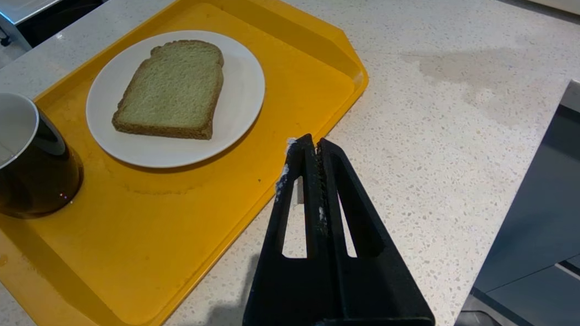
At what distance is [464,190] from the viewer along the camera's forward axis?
1.203 feet

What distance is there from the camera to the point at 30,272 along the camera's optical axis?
291 mm

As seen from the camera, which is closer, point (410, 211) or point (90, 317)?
point (90, 317)

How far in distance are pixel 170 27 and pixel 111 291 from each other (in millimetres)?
351

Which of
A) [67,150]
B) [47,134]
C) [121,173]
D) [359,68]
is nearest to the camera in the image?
[47,134]

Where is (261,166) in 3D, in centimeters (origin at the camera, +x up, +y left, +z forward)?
(-0.3, 3.0, 37.9)

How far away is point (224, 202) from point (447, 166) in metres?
0.23

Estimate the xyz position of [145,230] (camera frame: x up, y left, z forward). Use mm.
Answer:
(-64, 138, 341)

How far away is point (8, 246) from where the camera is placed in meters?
0.30

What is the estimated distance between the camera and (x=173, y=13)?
1.622ft

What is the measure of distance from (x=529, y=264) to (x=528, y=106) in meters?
0.54

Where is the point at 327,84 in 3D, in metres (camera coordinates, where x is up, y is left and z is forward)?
(0.096, -0.046, 0.438)

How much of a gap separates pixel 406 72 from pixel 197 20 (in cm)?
29.3

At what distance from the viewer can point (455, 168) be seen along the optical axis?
1.248ft

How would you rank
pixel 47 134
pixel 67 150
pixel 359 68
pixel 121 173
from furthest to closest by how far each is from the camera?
pixel 359 68 → pixel 121 173 → pixel 67 150 → pixel 47 134

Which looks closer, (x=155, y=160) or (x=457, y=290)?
(x=457, y=290)

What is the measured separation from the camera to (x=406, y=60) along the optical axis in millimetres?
462

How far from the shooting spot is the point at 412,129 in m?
0.41

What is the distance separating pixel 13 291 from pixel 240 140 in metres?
0.24

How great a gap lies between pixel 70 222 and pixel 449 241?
0.36 meters

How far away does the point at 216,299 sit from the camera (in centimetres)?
30.9

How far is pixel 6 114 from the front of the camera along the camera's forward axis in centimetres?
31.5

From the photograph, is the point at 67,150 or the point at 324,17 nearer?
the point at 67,150
